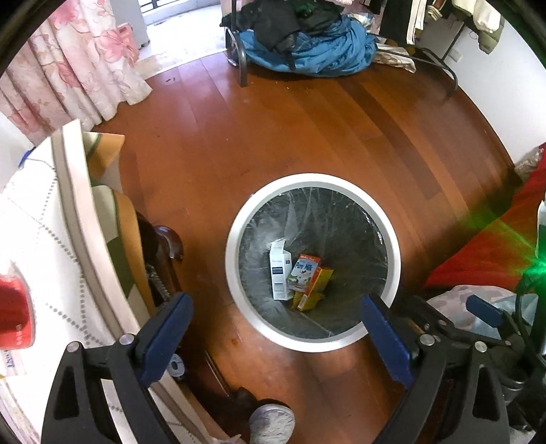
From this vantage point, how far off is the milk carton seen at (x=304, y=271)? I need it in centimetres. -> 45.6 cm
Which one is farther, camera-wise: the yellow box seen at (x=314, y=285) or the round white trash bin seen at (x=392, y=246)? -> The yellow box
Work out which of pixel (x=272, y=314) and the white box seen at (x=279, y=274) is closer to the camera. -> Pixel (x=272, y=314)
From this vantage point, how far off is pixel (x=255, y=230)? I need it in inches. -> 13.1 in
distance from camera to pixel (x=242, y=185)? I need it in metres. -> 0.603 m
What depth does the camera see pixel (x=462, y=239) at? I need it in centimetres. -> 59.6 cm
